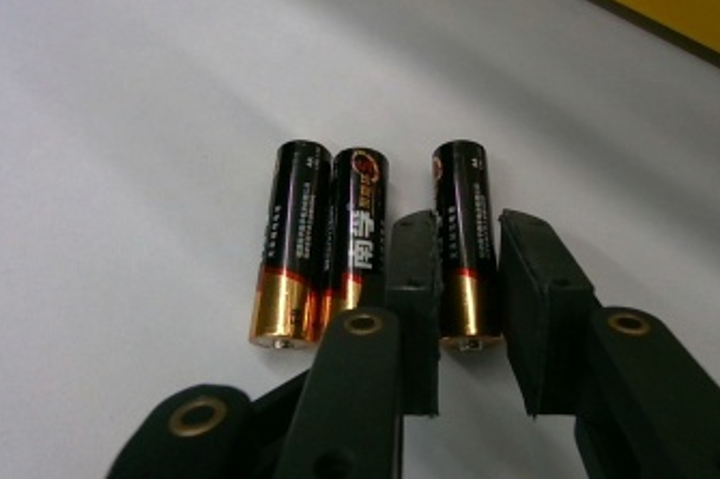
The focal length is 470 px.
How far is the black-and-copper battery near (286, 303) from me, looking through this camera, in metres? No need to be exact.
0.10 m

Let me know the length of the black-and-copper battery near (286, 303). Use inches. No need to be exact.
2 in

